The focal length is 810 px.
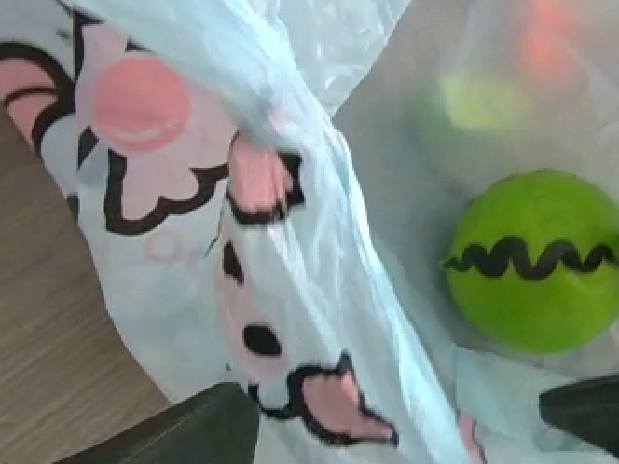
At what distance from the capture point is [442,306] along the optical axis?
357 millimetres

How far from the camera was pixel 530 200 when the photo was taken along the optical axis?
32.2 cm

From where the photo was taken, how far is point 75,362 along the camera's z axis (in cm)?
28.1

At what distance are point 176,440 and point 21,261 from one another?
17.8cm

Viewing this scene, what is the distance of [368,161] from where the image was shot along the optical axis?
360mm

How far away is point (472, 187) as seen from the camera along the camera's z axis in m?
0.39

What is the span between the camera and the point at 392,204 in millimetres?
360

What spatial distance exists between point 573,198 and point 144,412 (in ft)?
0.60

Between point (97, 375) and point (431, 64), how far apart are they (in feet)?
0.69

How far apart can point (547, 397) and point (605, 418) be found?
2.8 cm

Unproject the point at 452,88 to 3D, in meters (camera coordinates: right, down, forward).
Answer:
(0.069, -0.070, 0.392)

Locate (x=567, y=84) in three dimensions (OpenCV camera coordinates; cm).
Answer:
(14.2, -8.2, 43.4)

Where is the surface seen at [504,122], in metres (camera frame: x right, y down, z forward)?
(0.098, -0.056, 0.403)

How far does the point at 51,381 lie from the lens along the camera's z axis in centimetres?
27.6

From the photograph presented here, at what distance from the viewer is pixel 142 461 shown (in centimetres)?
10.9

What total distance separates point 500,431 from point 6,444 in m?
0.20

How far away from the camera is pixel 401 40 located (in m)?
0.39
